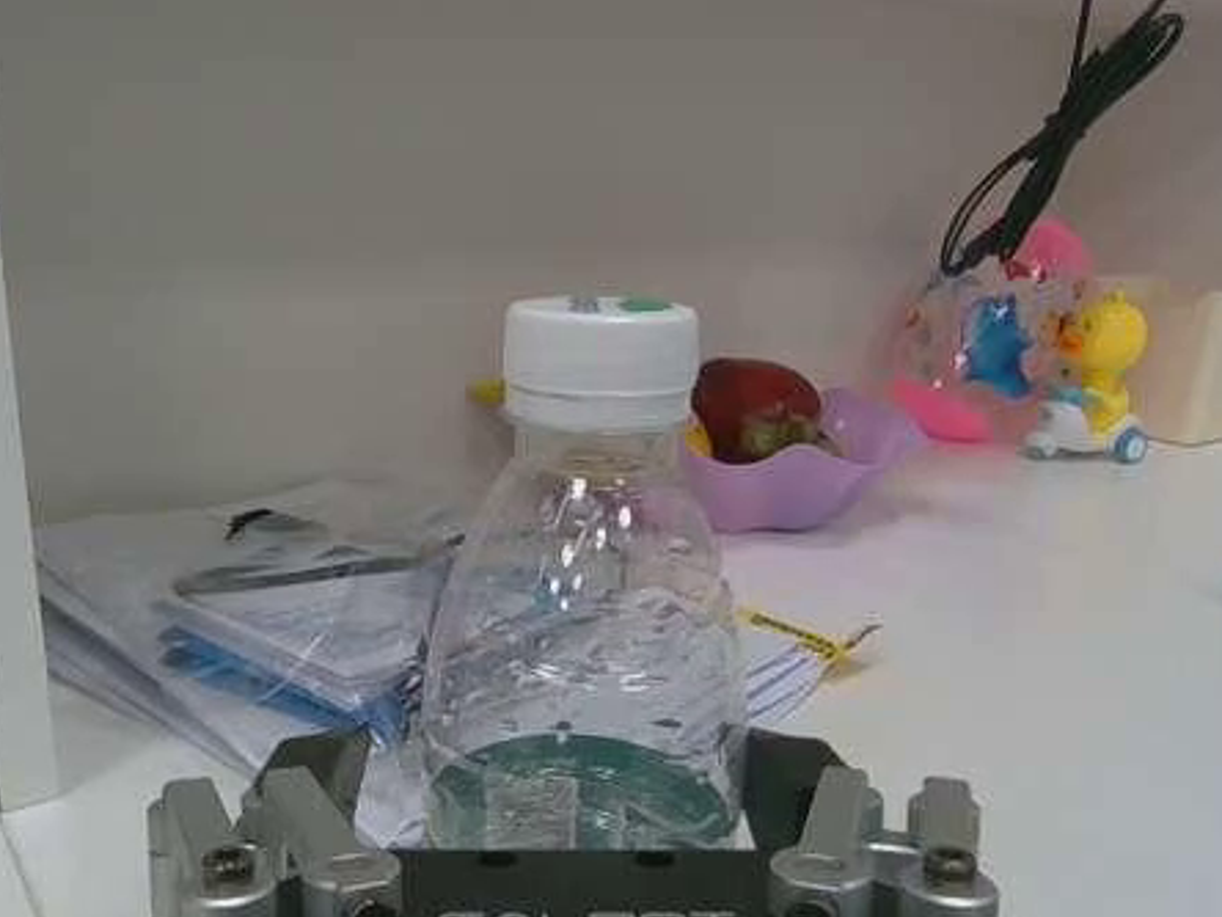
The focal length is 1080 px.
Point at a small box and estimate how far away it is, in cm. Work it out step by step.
Location: (1198, 384)
Edge pixels: (1182, 442), (1219, 293)
Apparent span = √((1219 − 1182)² + (442 − 293)²) = 154 px
Physical span ≈ 11.8 cm
Depth = focal length × physical span / apparent span = 1080 × 11.8 / 154 = 82.8 cm
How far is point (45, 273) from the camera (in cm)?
52.4
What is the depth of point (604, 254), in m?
0.71
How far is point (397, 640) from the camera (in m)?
0.38
